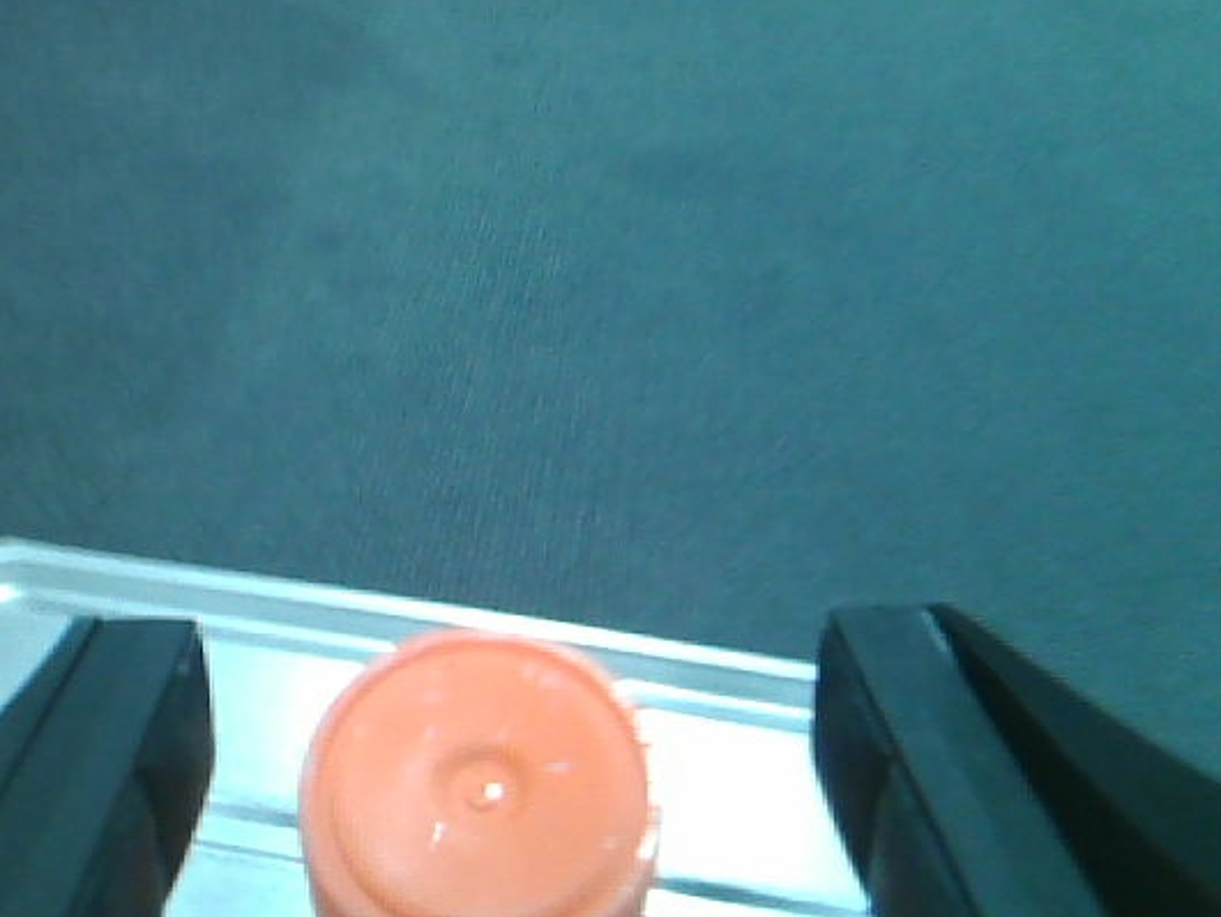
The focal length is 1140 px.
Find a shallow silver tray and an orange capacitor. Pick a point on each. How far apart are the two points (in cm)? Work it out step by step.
Shallow silver tray: pixel (756, 885), depth ≈ 20.8 cm
Orange capacitor: pixel (475, 802), depth ≈ 13.0 cm
Gap in the image plane ≈ 6.6 cm
Depth gap = 20.8 − 13.0 = 7.8 cm
Total distance = √(gap in the image plane² + depth gap²) = √(6.6² + 7.8²) = 10.2 cm
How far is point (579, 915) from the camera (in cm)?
12.1
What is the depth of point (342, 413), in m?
0.293
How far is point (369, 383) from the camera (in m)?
0.302
